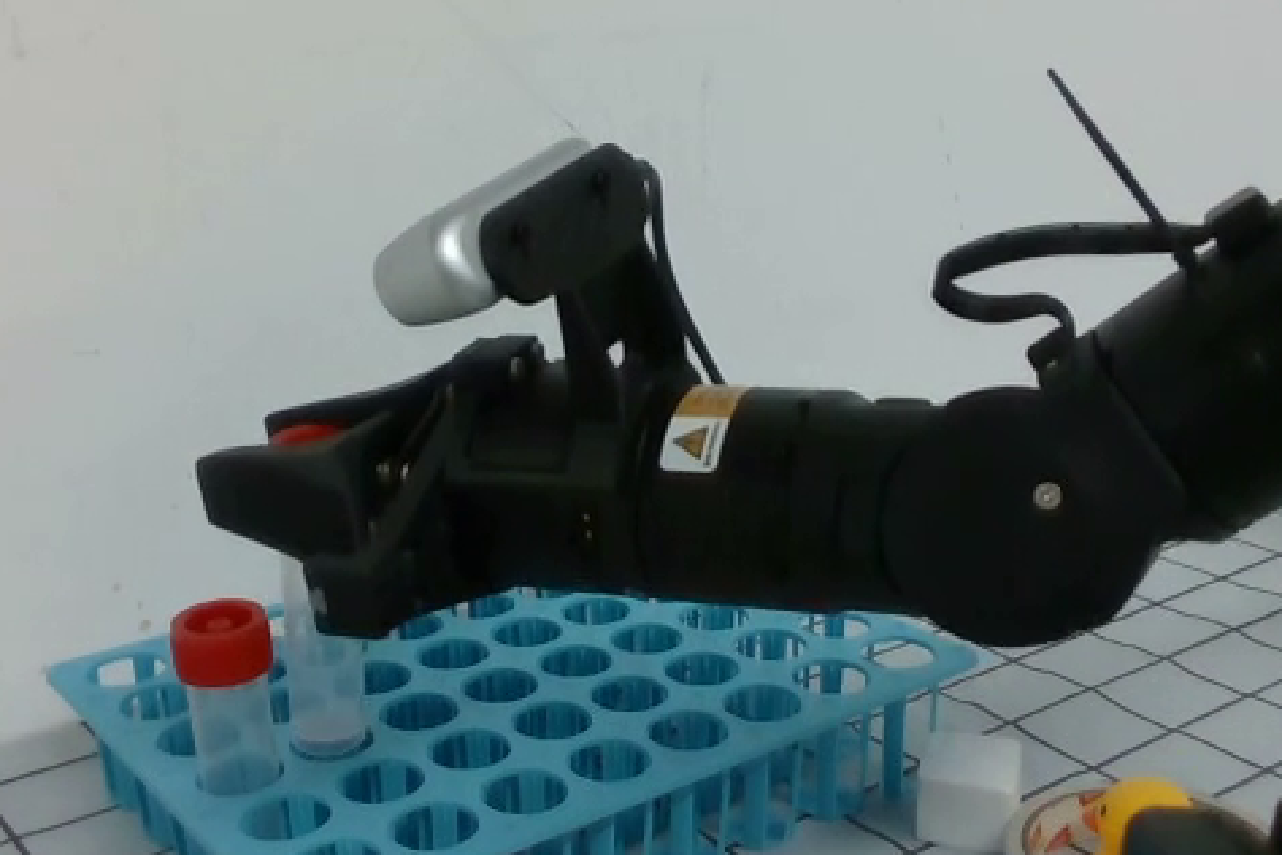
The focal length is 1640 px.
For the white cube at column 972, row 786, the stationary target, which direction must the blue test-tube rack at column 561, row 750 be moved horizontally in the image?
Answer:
right
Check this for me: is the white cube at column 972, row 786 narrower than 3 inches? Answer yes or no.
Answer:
yes
